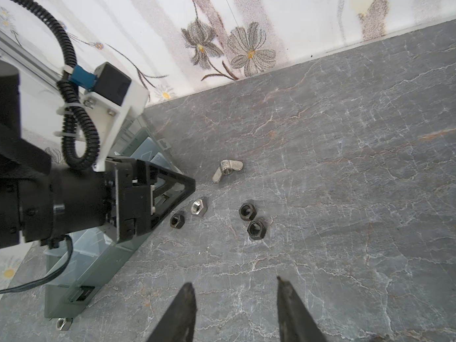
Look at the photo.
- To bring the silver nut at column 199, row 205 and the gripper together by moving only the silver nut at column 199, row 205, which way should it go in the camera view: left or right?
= right
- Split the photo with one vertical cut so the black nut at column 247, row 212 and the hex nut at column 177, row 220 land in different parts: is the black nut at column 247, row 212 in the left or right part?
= right
